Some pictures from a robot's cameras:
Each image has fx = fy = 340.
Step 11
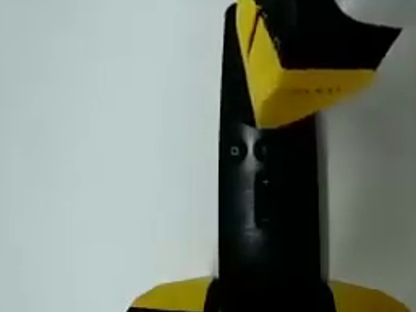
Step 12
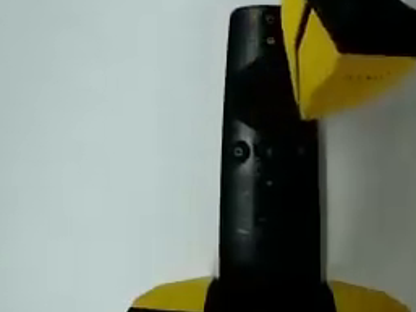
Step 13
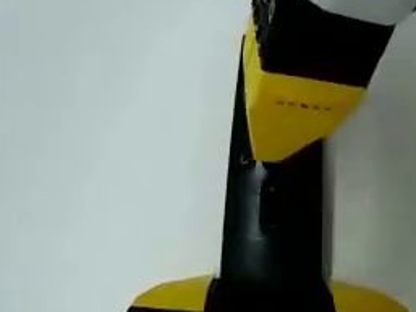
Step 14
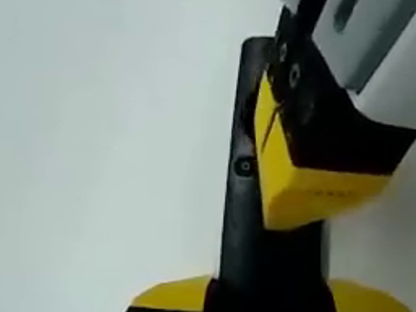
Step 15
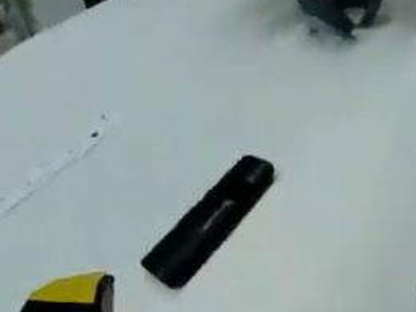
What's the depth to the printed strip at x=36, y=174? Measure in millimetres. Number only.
399
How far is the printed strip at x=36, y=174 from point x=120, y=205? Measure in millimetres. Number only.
146
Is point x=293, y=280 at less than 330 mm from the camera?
Yes.
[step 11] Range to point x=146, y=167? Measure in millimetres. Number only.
143
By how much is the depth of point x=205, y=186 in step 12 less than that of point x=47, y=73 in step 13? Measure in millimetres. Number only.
43
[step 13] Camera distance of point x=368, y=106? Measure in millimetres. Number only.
144
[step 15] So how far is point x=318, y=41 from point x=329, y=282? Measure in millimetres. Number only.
402
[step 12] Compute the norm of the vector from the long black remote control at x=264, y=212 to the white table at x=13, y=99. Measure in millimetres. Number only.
138
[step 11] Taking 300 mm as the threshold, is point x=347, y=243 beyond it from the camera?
No.
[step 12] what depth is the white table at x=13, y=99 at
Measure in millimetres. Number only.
159
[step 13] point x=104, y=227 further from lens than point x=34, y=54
No.
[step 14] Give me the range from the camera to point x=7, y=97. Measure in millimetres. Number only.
191
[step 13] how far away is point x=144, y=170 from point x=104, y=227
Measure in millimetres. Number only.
32
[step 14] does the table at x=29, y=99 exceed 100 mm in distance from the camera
Yes.
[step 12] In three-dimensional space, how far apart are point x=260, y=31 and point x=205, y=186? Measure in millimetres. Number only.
66
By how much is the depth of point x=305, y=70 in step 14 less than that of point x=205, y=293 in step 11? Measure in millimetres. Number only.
24
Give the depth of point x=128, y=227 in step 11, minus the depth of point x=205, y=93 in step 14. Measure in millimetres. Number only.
-27
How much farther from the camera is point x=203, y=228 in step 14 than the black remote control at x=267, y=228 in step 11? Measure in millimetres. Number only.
22
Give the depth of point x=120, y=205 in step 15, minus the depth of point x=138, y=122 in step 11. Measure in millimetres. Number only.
191
